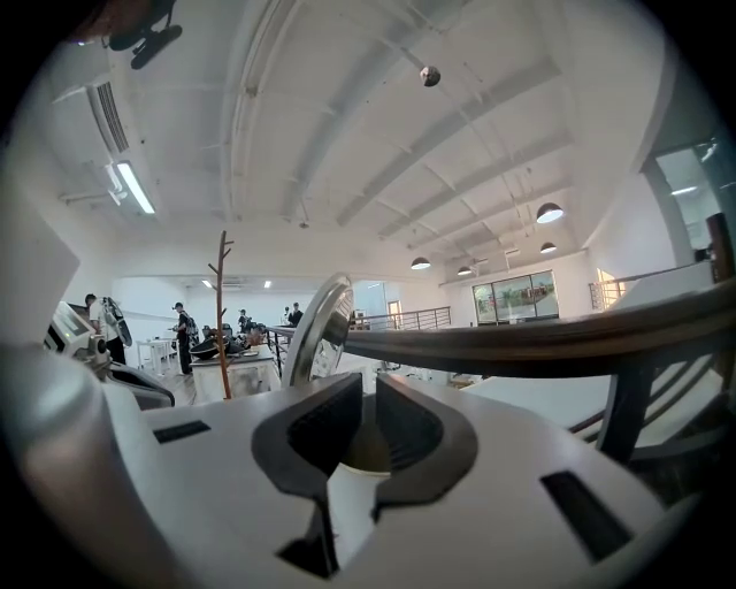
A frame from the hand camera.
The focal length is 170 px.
Relative to the camera, pixel 305,273 sits at a depth of 14 feet.
Pixel 255,255 is at a depth of 12 feet.
The scene depth at pixel 481,203 is 13 feet.
Pixel 305,273 lies at a distance from pixel 439,318 of about 14 feet.
From where the picture was taken, pixel 487,212 is about 13 feet away.
The scene depth at pixel 439,318 is 18 feet.
The depth of pixel 386,270 is 18 feet.
